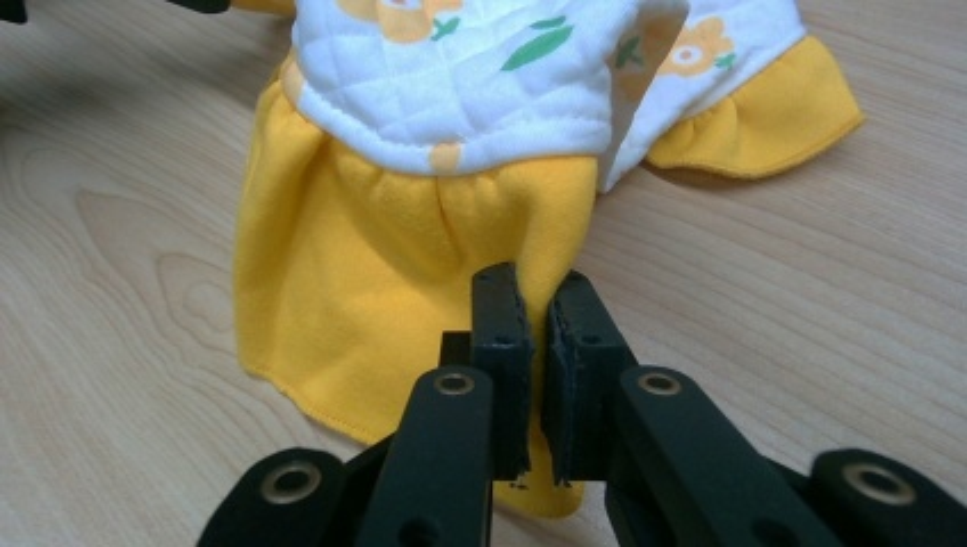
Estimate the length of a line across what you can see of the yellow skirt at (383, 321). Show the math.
Actual size ≈ 6.0 cm
Edge pixels: (355, 437), (420, 176)
Size in pixels = √((420 - 355)² + (437 - 176)²) = 269 px
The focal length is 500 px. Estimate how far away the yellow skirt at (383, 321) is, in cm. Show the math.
Depth = focal length × actual size / size in pixels = 500 × 6.0 / 269 = 11.2 cm
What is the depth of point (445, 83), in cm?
9.7
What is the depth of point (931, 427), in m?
0.114
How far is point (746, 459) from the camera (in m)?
0.054
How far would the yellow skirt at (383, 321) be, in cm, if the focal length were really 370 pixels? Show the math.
Depth = focal length × actual size / size in pixels = 370 × 6.0 / 269 = 8.3 cm
